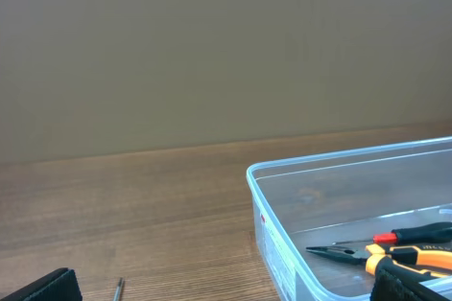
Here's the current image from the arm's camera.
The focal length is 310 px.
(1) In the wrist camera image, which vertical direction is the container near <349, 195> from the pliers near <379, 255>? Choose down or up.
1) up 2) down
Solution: 1)
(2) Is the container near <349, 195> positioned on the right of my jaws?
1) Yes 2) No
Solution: 1)
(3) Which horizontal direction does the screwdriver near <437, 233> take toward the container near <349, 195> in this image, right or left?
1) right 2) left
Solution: 2)
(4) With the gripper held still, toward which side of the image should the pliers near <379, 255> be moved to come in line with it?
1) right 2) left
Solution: 2)
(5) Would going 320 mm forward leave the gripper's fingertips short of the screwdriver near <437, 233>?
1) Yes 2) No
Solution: 2)
